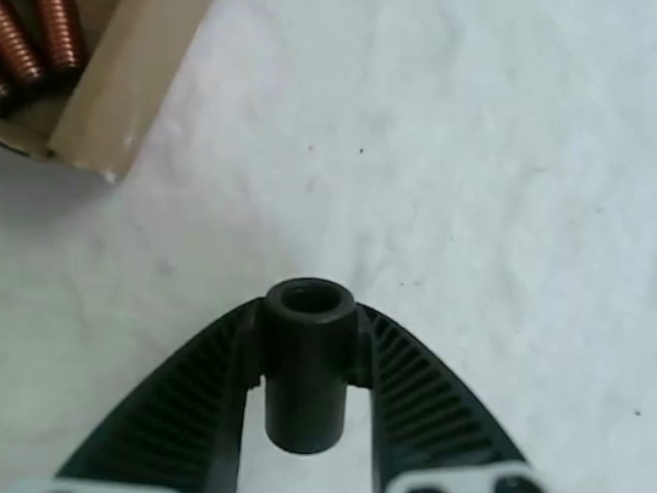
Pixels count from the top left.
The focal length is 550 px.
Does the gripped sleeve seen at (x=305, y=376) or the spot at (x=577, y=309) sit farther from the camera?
the spot at (x=577, y=309)
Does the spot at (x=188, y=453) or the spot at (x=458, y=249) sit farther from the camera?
the spot at (x=458, y=249)
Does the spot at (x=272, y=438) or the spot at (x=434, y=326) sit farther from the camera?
the spot at (x=434, y=326)
